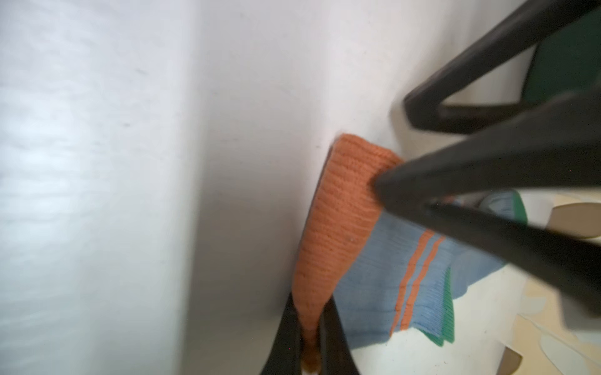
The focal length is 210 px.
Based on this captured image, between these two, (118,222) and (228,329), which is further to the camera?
(228,329)

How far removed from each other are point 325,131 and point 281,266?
57mm

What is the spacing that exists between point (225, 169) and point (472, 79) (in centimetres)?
9.5

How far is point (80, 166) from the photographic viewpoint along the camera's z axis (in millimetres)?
51

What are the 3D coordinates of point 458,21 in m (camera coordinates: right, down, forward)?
(0.085, -0.085, 0.119)

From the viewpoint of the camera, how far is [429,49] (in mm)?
109

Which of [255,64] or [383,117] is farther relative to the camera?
[383,117]

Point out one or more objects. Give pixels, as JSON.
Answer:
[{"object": "grey-blue sock", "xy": [384, 275]}]

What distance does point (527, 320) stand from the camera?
1.528ft

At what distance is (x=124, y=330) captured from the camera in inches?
2.52

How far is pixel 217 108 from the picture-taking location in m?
0.064

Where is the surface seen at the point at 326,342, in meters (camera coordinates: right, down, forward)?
(0.006, 0.048, 0.066)

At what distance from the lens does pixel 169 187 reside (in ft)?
0.202

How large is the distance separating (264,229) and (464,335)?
13.05 inches

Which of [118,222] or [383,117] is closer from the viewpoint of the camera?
[118,222]

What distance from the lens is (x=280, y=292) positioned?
0.307 feet

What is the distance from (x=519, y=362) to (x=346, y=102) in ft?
2.381

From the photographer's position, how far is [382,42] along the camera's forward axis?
0.301 feet
